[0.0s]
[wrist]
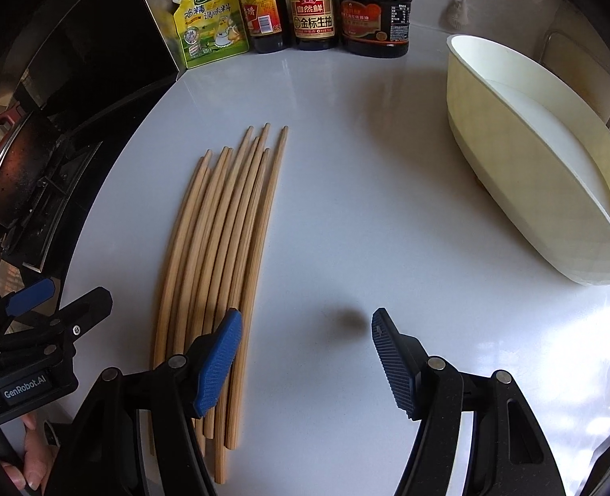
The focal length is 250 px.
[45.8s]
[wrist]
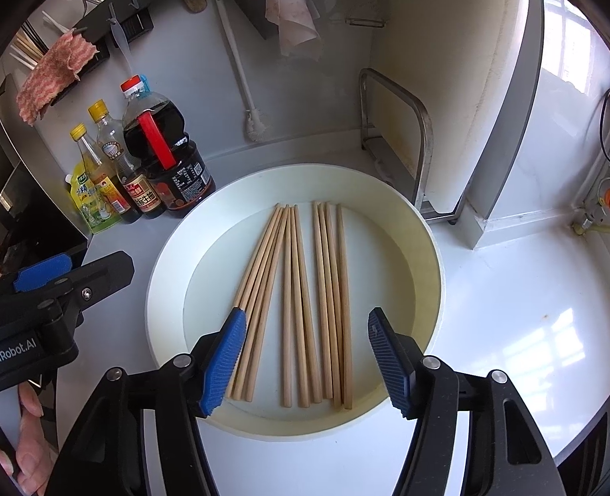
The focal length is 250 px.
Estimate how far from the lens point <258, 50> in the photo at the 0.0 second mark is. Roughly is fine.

Around 295 mm

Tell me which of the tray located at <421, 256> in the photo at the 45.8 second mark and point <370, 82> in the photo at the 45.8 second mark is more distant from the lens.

Point <370, 82> in the photo at the 45.8 second mark

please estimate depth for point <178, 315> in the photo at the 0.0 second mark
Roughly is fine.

Around 134 mm

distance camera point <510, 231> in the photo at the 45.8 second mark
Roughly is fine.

Around 252 mm

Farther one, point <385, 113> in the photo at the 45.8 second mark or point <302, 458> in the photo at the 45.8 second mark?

Point <385, 113> in the photo at the 45.8 second mark

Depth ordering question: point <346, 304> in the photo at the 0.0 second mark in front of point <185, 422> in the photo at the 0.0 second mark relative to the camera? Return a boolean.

False

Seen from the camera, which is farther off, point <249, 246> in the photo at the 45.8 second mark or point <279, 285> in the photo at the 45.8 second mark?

Point <249, 246> in the photo at the 45.8 second mark

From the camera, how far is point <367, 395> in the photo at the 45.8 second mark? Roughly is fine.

Around 181 mm

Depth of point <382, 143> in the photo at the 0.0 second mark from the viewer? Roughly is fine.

Around 180 mm

